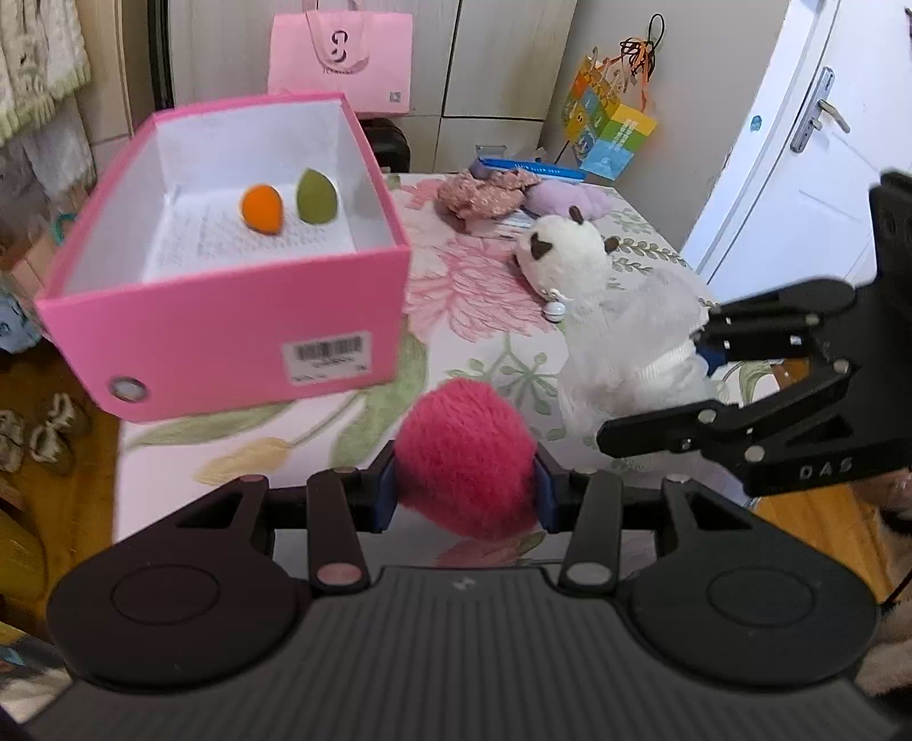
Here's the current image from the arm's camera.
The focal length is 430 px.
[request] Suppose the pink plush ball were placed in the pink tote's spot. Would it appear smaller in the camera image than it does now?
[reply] yes
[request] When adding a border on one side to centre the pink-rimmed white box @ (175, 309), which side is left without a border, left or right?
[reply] right
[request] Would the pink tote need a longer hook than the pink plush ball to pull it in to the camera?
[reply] yes
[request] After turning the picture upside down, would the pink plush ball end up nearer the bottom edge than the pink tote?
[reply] no
